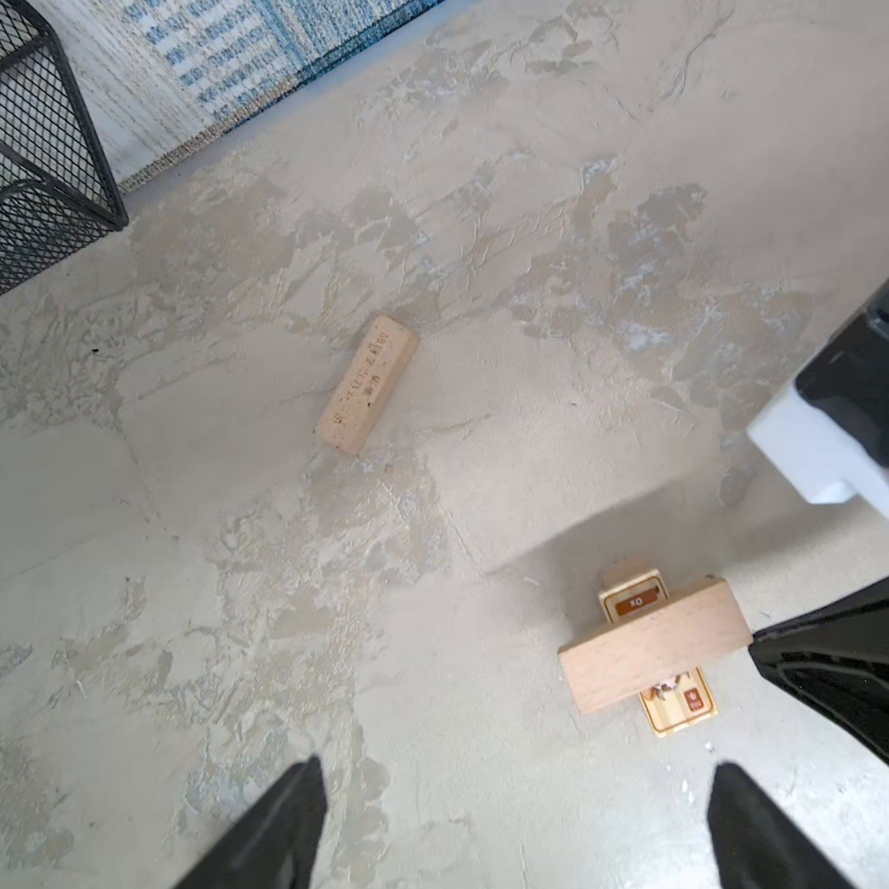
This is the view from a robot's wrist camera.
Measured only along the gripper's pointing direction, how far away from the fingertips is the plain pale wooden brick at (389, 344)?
About 22.8cm.

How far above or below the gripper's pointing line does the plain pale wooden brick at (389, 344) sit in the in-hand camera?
Up 0.3cm.

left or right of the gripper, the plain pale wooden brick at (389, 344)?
Left.

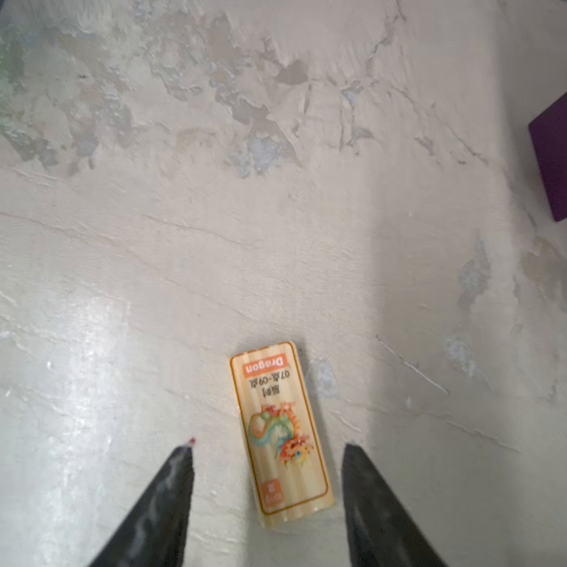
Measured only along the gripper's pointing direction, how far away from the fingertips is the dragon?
About 3.4cm.

